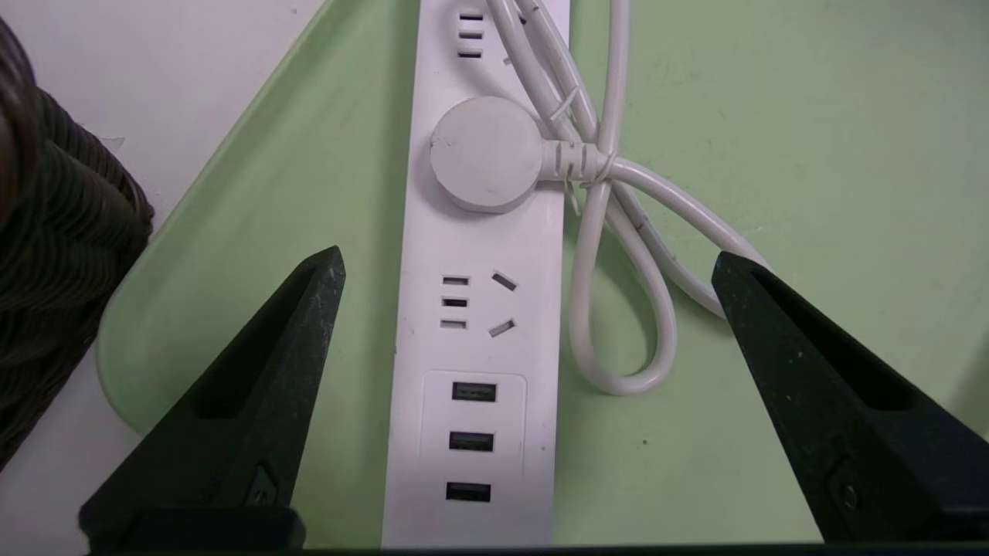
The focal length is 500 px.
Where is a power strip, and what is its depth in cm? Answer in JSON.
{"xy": [472, 441], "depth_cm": 14.3}
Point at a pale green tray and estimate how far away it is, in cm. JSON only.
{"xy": [808, 109], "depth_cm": 18.2}
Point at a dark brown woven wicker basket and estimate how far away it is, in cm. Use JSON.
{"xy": [73, 205], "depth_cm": 12.6}
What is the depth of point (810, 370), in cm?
8.6
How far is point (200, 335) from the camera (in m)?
0.179
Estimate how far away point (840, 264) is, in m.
0.175
